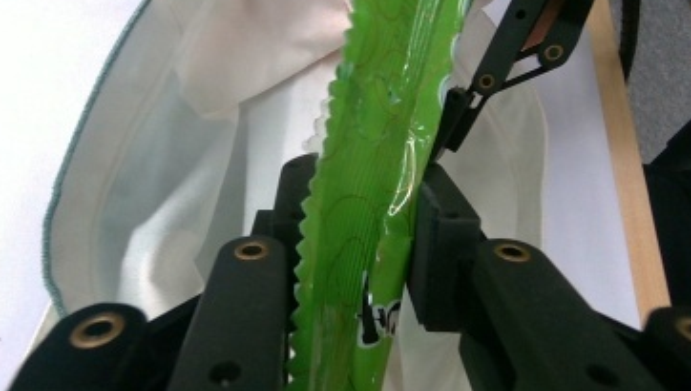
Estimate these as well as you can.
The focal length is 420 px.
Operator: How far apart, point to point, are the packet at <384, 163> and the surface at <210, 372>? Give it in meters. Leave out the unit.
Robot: 0.050
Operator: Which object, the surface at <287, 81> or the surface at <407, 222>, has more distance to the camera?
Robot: surface at <287, 81>
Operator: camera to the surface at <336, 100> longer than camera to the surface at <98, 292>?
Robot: no
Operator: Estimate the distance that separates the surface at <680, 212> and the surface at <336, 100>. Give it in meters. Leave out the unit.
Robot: 0.416
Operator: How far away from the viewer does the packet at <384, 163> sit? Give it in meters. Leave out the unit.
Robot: 0.084
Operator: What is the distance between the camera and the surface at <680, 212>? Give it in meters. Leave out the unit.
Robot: 0.371
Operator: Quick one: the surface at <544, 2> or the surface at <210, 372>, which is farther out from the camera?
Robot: surface at <544, 2>
